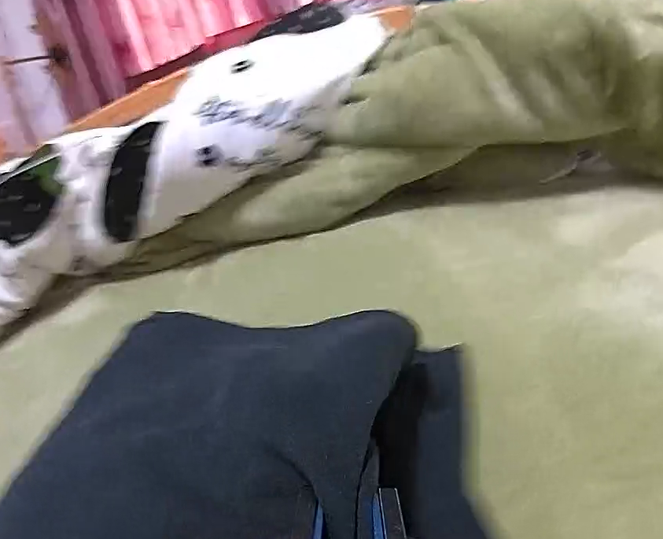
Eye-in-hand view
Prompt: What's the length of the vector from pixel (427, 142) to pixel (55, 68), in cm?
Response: About 244.1 centimetres.

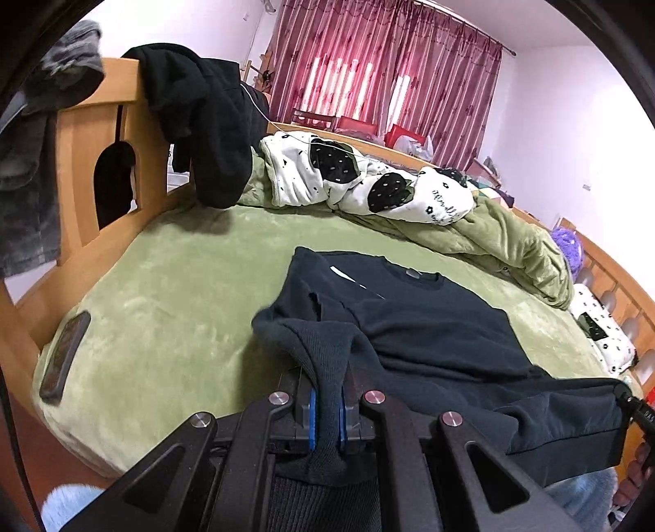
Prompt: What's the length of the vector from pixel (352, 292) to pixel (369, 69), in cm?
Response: About 242.4 centimetres.

